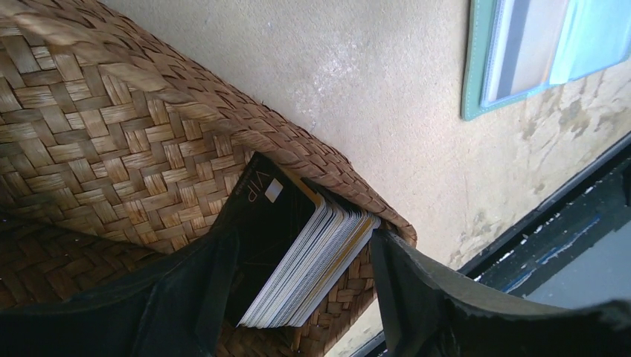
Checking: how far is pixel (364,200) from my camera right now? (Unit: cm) 12.6 cm.
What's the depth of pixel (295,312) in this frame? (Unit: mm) About 185 mm.
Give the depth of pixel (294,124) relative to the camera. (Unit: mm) The depth is 177 mm.
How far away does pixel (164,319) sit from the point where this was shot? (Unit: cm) Its depth is about 7.8 cm.
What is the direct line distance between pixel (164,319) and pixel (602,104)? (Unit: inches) About 14.7 in, straight-line.
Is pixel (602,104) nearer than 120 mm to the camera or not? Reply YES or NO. NO
